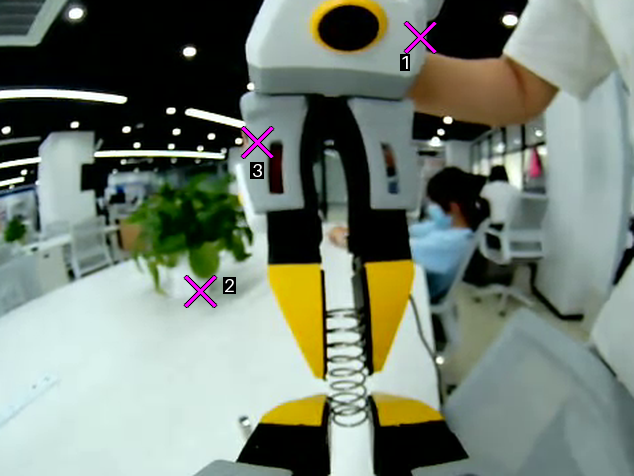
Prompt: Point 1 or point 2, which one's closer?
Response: point 1

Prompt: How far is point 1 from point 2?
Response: about 0.700m

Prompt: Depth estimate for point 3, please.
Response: about 0.118m

